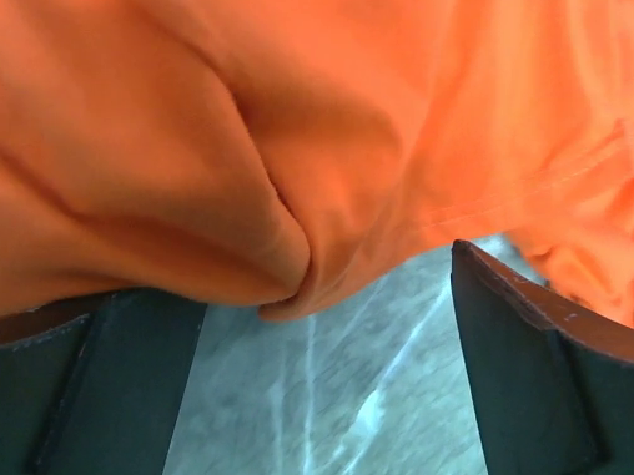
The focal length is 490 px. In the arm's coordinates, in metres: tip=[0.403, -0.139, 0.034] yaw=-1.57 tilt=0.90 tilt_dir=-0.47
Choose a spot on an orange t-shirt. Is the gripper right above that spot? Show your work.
Orange t-shirt: at (241, 95)
Spot straight below the gripper: (329, 249)
Gap right in the picture ~ -0.032 m
Gap up in the picture ~ 0.044 m
Picture right, in the arm's axes = (cos(yaw), sin(yaw)) = (cos(-1.57), sin(-1.57)) = (0.001, -1.000)
Picture up, in the arm's axes = (-sin(yaw), cos(yaw)) = (1.000, 0.001)
Move = gap right * picture right + gap up * picture up = -0.032 * (0.001, -1.000) + 0.044 * (1.000, 0.001) = (0.044, 0.032) m
Target = tip + move = (0.403, -0.139) + (0.044, 0.032) = (0.447, -0.107) m
Distance to move = sqrt(0.044**2 + 0.032**2) = 0.054 m
Lined up (within 0.02 m)? 0.054 >= 0.02, so no
